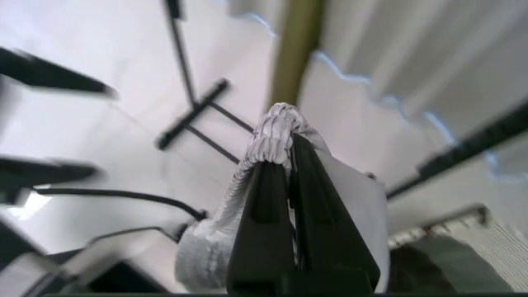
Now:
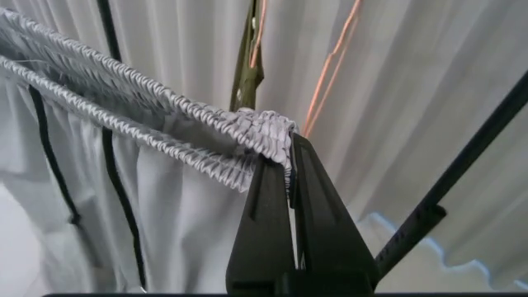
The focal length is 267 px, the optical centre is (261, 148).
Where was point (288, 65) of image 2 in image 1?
out of view
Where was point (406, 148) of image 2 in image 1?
[509, 36]
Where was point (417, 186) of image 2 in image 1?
[501, 88]
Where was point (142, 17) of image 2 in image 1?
out of view
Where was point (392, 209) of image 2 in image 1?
[455, 113]
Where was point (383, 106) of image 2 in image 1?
out of view
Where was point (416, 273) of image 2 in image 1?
[461, 180]
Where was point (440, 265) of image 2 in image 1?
[491, 176]
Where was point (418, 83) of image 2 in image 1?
out of view
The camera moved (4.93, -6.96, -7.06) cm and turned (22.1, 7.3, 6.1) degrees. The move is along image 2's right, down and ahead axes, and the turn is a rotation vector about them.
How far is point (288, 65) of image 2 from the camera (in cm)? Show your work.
In image 1: out of view, so can't triangulate
Depth by eye ≈ 110.5 cm
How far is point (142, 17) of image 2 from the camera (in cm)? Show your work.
In image 1: out of view, so can't triangulate
Depth by eye ≈ 131.9 cm
